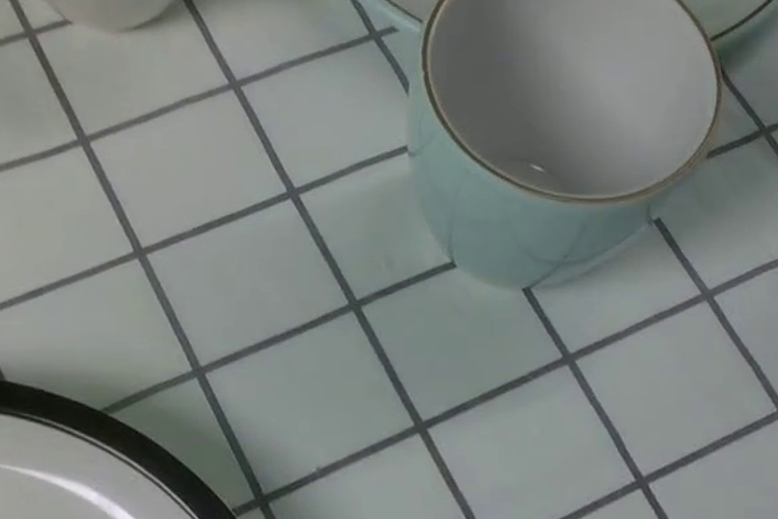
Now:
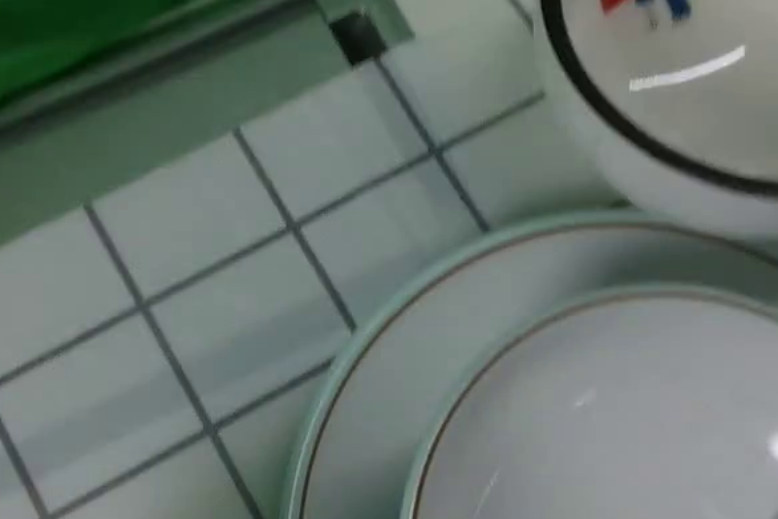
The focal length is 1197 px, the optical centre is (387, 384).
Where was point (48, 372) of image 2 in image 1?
out of view
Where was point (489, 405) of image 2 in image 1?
out of view
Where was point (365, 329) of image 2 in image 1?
out of view
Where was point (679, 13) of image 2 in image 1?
out of view
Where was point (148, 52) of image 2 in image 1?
out of view
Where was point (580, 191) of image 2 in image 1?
out of view
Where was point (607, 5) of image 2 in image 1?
out of view
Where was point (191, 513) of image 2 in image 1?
out of view
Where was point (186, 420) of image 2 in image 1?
out of view
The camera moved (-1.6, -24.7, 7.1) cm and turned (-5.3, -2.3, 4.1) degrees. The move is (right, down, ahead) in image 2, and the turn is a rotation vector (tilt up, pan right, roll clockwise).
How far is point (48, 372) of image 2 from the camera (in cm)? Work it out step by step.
Same point in image 1: out of view, so can't triangulate
Estimated depth ≈ 31.2 cm
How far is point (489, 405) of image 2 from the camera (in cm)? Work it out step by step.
Same point in image 1: out of view, so can't triangulate
Estimated depth ≈ 28.4 cm
